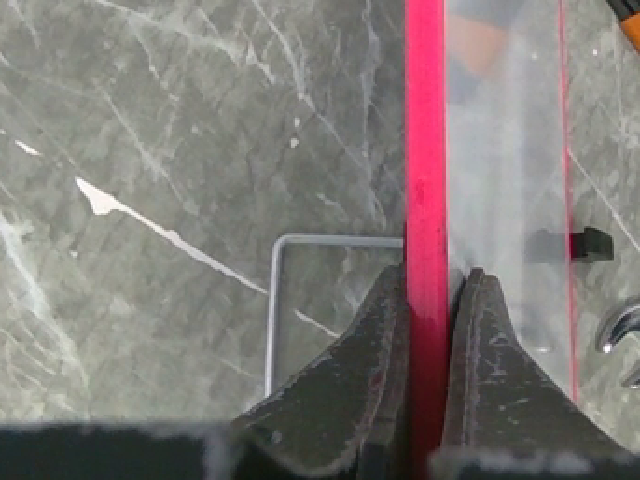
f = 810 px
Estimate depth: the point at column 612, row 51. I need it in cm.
43.8cm
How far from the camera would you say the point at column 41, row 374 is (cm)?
37.8cm
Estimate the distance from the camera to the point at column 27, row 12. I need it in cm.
39.4cm
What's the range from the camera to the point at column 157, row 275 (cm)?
38.9cm
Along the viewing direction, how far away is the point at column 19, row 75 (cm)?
39.0cm
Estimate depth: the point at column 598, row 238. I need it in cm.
39.8cm
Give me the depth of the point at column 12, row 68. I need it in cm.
39.0cm
